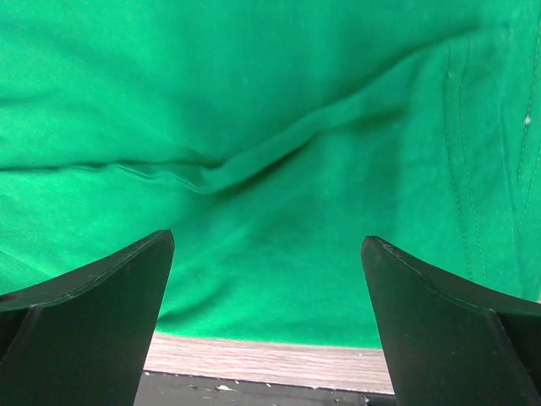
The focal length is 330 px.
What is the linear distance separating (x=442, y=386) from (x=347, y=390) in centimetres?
15.0

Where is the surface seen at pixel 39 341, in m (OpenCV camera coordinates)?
(-0.046, 0.028, 0.065)

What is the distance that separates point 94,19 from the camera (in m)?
0.154

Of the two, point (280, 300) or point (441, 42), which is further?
point (280, 300)

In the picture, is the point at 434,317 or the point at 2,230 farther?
the point at 2,230

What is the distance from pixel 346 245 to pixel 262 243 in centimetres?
4.5

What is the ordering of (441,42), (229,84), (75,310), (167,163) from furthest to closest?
1. (167,163)
2. (229,84)
3. (441,42)
4. (75,310)

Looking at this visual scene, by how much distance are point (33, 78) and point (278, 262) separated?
6.33 inches

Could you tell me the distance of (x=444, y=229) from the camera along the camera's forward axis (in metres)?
0.159

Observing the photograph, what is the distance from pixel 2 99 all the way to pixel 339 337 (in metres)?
0.230

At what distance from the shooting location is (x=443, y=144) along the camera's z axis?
14.6 centimetres

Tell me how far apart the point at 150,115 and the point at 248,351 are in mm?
155

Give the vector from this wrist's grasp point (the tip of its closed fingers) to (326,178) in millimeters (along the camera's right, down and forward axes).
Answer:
(29, -30, 12)

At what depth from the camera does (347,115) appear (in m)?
0.149

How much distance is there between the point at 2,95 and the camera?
0.577 feet

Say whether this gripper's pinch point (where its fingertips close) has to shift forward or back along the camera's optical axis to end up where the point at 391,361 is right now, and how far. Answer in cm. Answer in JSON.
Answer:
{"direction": "back", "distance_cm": 3.6}

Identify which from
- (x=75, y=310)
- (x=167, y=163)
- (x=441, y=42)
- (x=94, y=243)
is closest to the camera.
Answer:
(x=75, y=310)

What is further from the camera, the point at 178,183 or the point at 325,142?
the point at 178,183

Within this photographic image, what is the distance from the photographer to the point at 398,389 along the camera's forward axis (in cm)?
10.7

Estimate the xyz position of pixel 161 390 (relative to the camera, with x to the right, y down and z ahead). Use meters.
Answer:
(-0.082, 0.140, 0.245)

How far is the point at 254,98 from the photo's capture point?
154 millimetres

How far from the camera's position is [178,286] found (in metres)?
0.203

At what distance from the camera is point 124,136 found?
172mm

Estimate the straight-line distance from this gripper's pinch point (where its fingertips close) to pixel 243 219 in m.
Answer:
0.032

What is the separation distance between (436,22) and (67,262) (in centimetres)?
23.8

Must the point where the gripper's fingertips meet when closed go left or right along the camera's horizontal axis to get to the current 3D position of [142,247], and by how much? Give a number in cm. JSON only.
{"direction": "left", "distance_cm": 4.4}

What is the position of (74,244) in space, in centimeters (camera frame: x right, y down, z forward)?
(-12.2, 2.6, 20.3)
